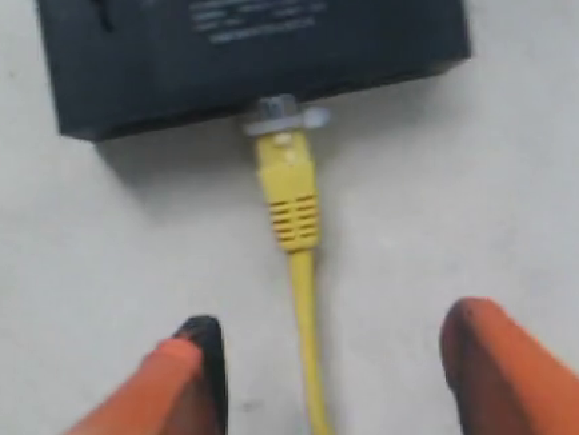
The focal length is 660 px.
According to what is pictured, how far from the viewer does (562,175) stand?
0.16m

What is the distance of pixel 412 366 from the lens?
0.16m

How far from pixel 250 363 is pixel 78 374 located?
1.60 inches

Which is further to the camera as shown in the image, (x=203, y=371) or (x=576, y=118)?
(x=576, y=118)

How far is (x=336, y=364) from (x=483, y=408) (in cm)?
7.7

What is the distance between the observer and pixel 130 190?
16.1cm

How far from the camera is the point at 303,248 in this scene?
0.16 m

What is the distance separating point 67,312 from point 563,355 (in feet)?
0.40

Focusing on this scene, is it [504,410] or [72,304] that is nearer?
[504,410]

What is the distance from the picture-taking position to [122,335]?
0.537ft

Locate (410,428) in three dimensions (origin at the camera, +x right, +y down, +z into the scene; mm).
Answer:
(30, 53, 166)

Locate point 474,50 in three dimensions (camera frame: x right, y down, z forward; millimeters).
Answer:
(46, -41, 159)

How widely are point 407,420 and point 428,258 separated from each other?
1.61 inches

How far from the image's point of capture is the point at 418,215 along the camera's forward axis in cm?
16.2

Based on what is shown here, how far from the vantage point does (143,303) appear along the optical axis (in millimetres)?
163

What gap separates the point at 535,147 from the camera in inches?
6.36

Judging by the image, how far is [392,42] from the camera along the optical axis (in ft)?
0.45

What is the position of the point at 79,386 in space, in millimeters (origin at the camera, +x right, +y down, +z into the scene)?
(-50, 40, 165)

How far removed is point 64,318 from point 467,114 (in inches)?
4.30

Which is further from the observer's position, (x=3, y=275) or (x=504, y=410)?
(x=3, y=275)
